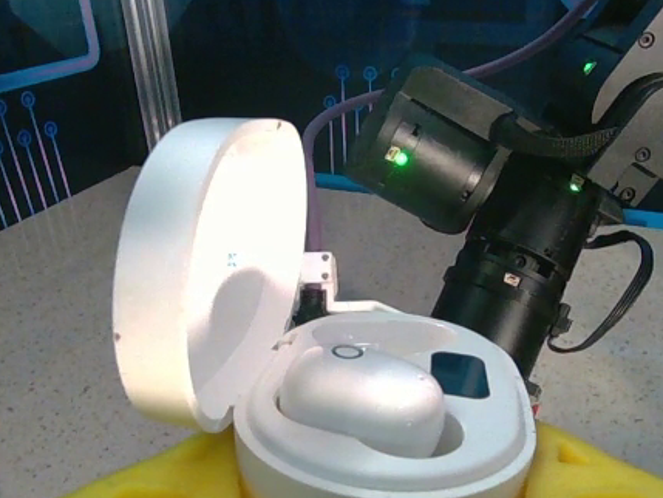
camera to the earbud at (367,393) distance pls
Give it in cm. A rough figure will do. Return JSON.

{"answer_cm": 7}

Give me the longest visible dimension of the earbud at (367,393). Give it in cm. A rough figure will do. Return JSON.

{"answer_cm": 2}

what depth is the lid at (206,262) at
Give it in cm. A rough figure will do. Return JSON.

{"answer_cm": 9}

